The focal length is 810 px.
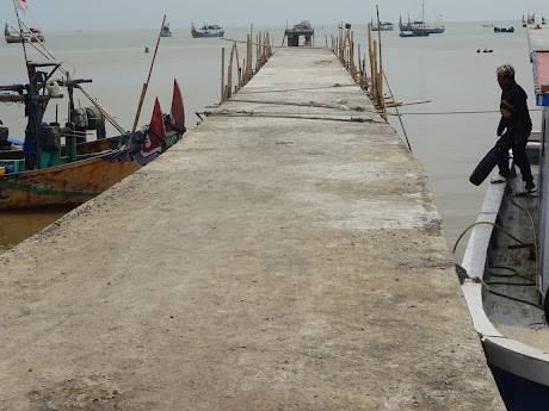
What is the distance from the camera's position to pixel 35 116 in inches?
538

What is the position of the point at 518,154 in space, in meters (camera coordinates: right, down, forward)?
(2.48, -0.52, 8.24)

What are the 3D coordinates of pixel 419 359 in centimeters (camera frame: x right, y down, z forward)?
(57, 60, 318)

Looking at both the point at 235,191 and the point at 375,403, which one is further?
the point at 235,191

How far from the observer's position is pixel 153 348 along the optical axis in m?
3.28

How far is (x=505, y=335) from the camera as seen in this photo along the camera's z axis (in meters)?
5.70

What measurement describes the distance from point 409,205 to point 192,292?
207cm

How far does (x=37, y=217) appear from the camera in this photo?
13.9 meters

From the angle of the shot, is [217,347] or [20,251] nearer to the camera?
[217,347]

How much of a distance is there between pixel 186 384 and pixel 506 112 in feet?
19.7

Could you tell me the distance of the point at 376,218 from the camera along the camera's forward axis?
5.13 meters

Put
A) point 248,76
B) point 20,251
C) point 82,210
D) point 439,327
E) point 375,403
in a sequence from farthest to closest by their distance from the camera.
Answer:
1. point 248,76
2. point 82,210
3. point 20,251
4. point 439,327
5. point 375,403

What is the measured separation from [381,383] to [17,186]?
11.6 metres

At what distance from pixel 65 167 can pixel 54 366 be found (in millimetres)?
10858

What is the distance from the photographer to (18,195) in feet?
44.7

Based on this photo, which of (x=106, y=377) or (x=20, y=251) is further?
(x=20, y=251)

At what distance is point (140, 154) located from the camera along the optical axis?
1415cm

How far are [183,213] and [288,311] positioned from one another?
6.14ft

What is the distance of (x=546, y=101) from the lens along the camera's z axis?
17.9 ft

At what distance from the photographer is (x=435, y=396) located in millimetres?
2899

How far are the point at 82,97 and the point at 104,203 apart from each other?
32212mm

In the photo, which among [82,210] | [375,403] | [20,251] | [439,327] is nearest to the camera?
[375,403]

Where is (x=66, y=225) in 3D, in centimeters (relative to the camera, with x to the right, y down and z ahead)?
(-132, 13, 511)
